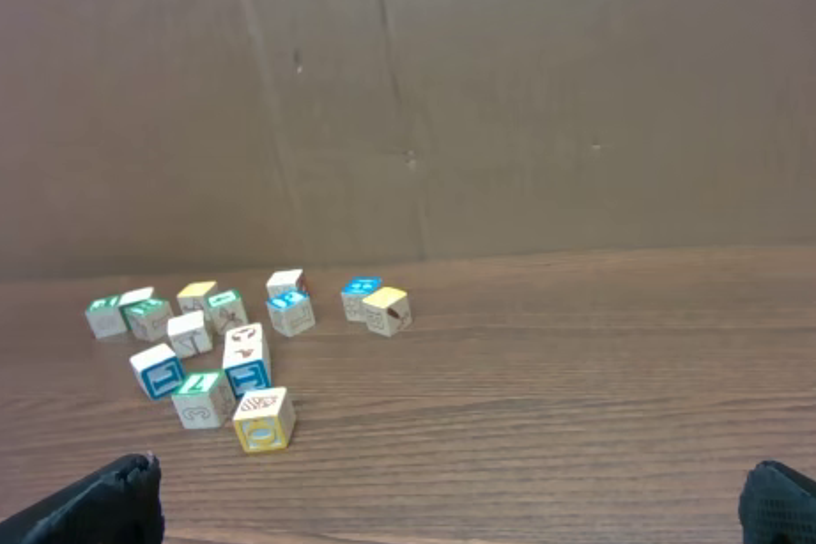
Q1. How far must the jaws travel forward to reach the level of the cube at (202, 397)?
A1. 264 mm

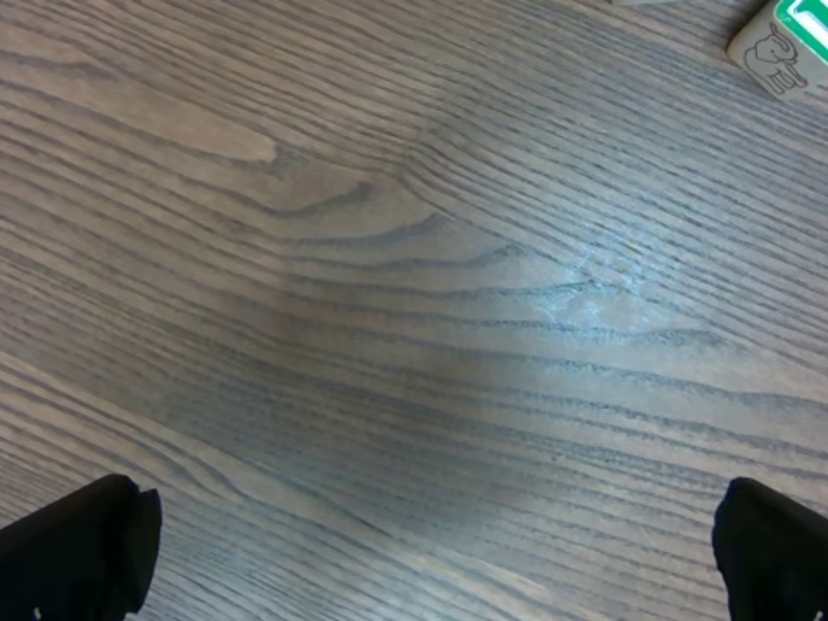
Q2. How far must the jaws travel forward to reach the level of the tan block at (768, 52)?
A2. 141 mm

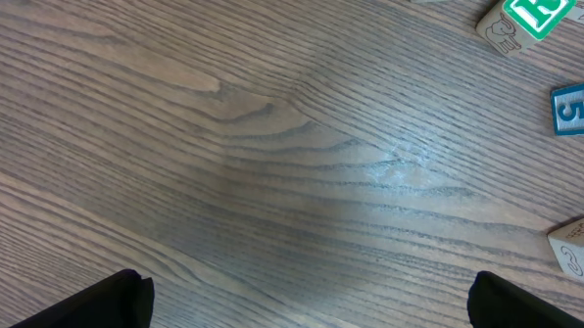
Q3. How far must the jaws travel forward to reach the level of the blue-bordered cube at (582, 101)?
A3. 114 mm

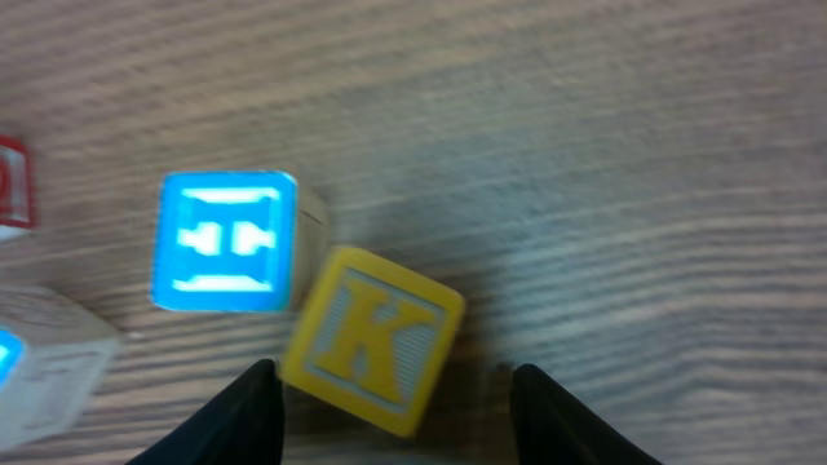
Q4. How far must the jaws travel forward to reach the level of the soccer-ball block at (58, 341)?
A4. 7 mm

